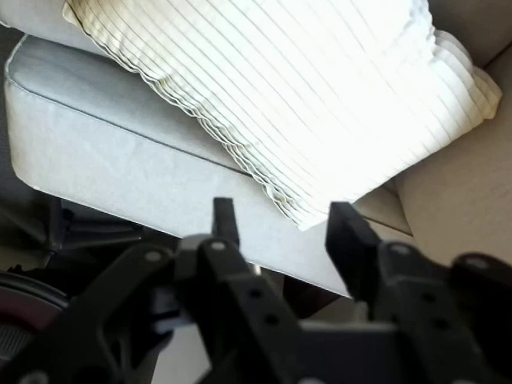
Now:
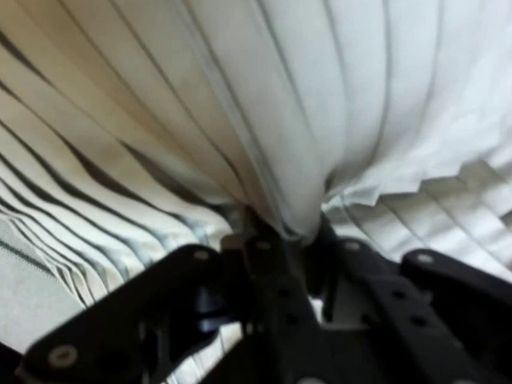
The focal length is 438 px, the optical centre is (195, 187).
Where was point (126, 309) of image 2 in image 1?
on the gripper
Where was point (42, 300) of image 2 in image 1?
[188, 176]
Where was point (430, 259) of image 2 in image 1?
on the gripper
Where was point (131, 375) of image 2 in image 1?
on the gripper
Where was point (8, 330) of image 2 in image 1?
[166, 210]
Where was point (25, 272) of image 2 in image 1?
[178, 159]
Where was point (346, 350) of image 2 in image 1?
on the gripper
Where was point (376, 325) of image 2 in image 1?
on the gripper
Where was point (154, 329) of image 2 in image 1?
on the gripper
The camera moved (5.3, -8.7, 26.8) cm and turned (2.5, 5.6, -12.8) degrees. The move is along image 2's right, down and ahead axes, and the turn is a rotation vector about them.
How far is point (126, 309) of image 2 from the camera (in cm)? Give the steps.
Same point in image 1: it moves with the camera, so can't triangulate
Estimated depth ≈ 9.8 cm
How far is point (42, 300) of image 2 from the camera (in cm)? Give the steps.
Same point in image 1: (188, 176)
Lens distortion: small
With the camera's turn undone = (188, 176) rotated by (-2.5, -5.6, 12.8) degrees = (146, 189)
Parallax in y = 189 - 300 = -111 px
Pixels from centre = 189 - 187 = 2 px
Depth = (focal length × move down - pixels from centre × move ahead) / parallax = (438 × (-8.7) - 2 × 26.8) / (-111) = (-3810.6 - 53.6) / (-111) = -3864.2 / (-111) = 34.8 cm
